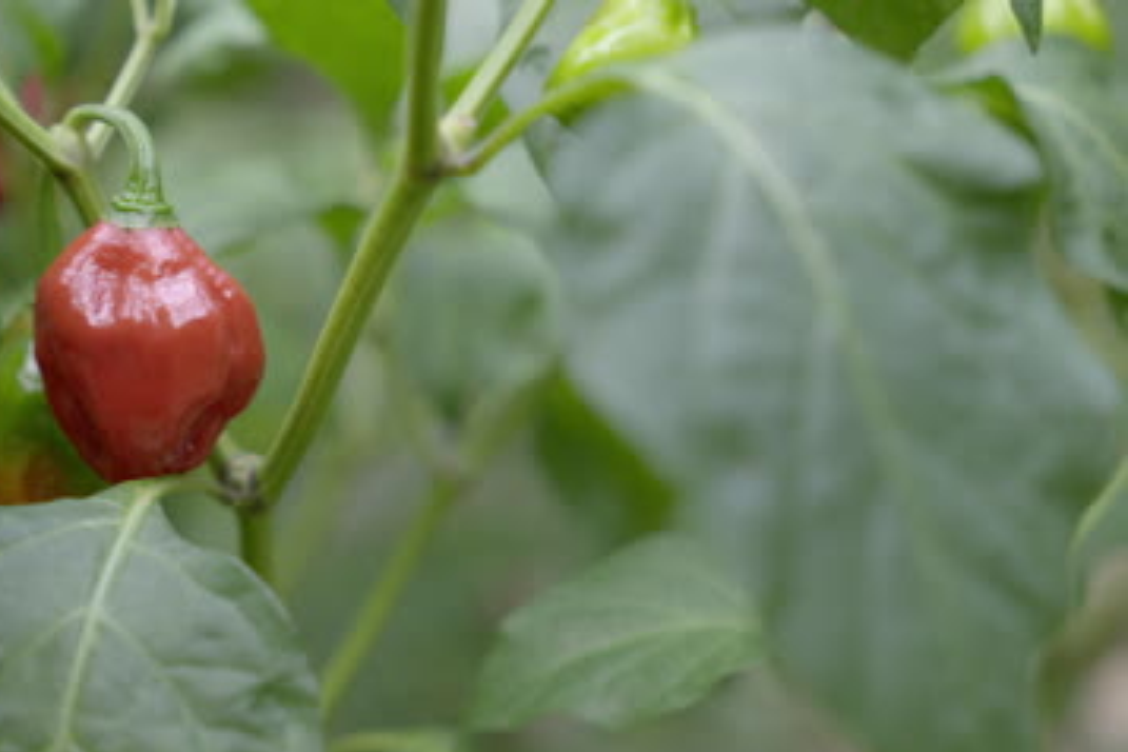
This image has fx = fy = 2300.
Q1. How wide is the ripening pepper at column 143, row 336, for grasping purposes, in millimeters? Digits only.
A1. 33

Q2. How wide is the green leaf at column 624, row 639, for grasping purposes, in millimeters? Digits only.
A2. 28

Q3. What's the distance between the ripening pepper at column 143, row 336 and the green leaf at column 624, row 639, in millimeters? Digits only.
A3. 111

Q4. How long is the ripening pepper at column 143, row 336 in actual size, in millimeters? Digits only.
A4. 54

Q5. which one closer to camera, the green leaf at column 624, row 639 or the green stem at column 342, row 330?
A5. green stem

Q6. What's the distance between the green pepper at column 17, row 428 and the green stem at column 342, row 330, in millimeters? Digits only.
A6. 59

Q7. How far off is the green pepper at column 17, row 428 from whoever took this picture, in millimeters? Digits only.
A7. 362

